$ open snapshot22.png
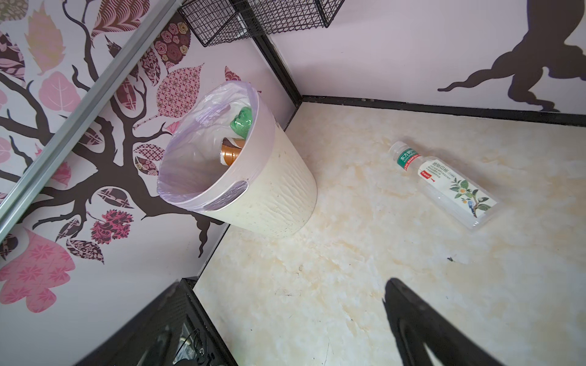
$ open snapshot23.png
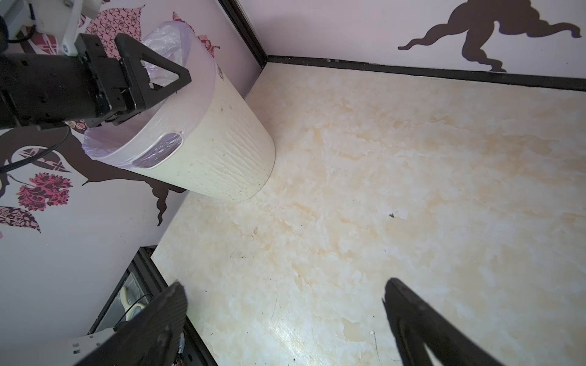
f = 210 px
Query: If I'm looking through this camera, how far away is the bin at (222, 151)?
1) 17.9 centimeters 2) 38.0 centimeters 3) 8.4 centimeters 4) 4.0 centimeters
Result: 2) 38.0 centimeters
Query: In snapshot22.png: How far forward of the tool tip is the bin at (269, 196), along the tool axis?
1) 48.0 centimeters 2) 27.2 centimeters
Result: 2) 27.2 centimeters
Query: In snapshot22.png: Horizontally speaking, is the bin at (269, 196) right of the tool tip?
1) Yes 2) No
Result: 2) No
